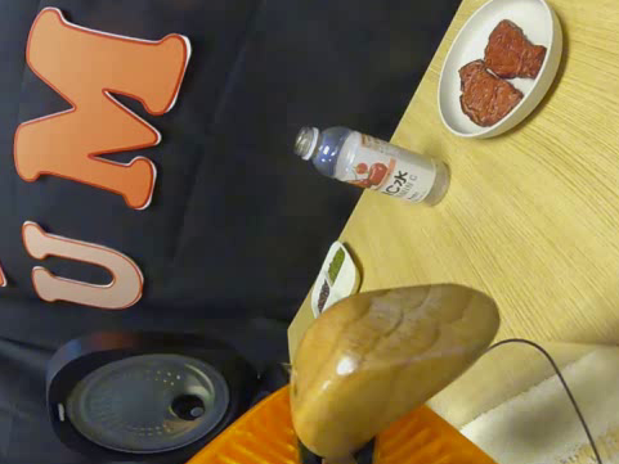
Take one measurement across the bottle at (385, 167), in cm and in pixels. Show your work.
Actual size ≈ 19.0 cm
Edge pixels: (296, 138), (446, 188)
Apparent size = √((446 − 296)² + (188 − 138)²) = 158 px
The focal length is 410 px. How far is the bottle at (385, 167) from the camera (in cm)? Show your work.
Depth = focal length × actual size / apparent size = 410 × 19.0 / 158 = 49.3 cm
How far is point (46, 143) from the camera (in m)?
0.64
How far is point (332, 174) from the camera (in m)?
0.47
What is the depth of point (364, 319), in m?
0.08
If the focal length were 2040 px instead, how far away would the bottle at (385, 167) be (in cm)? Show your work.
Depth = focal length × actual size / apparent size = 2040 × 19.0 / 158 = 245.3 cm
